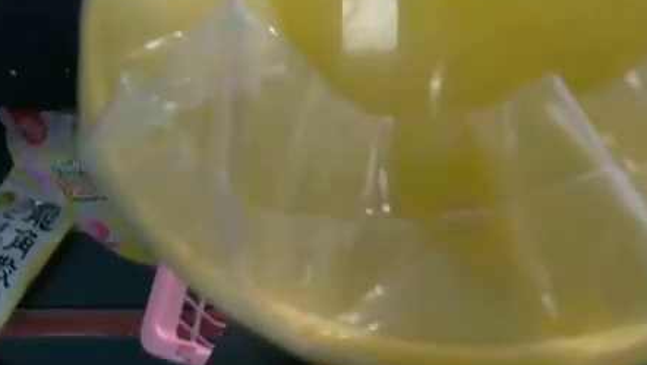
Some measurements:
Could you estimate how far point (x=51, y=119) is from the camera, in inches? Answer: 19
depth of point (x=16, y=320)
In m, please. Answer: 0.61
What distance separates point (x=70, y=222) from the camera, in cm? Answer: 63
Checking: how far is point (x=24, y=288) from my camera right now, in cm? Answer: 59
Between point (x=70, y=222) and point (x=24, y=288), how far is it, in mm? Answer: 89
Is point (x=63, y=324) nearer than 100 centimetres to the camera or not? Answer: yes
